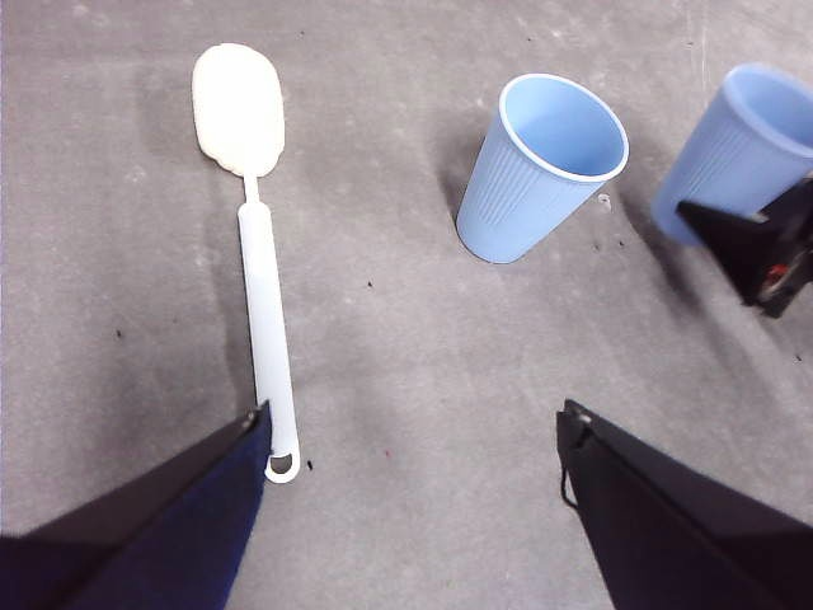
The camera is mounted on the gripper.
[INFO] wrist frame vert delta from the gripper axis to the blue cup at x=554, y=145: up: 0.04 m
[INFO] the blue cup at x=554, y=145 L-R distance from jaws: right: 0.09 m
[INFO] left or right from the gripper to the brush handle: left
